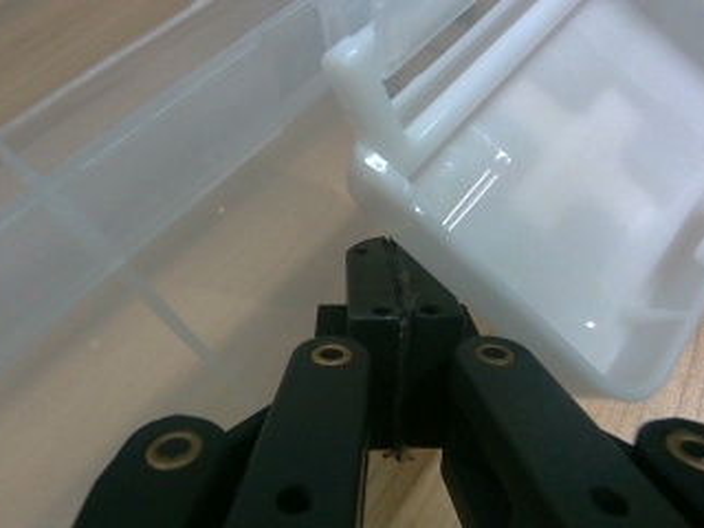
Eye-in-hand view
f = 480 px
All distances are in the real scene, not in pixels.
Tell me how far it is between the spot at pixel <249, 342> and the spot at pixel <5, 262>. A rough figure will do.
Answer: 11 cm
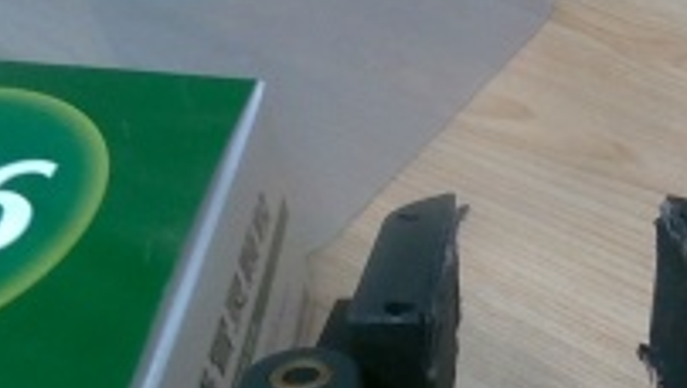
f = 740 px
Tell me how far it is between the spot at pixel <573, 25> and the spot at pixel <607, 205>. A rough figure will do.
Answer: 9 cm
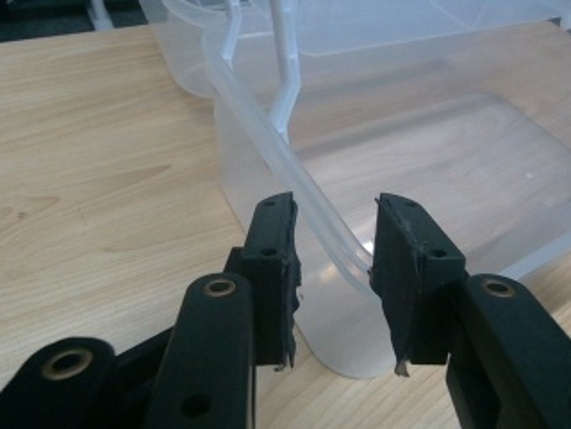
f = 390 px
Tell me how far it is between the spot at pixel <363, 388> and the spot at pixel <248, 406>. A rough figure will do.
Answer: 16 cm
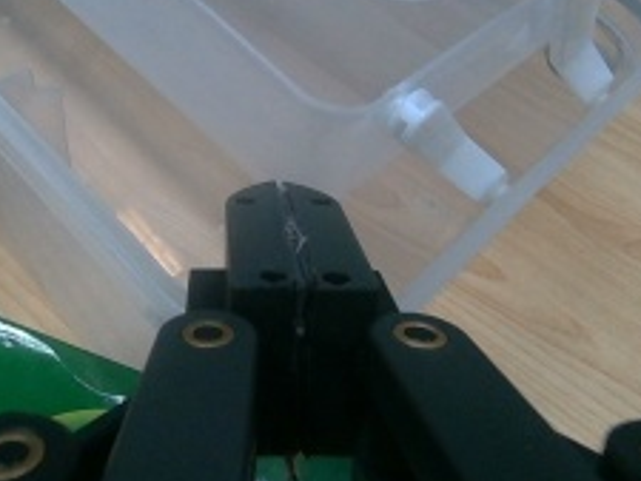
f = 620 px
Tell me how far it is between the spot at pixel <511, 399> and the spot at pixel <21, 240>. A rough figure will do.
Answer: 20 cm
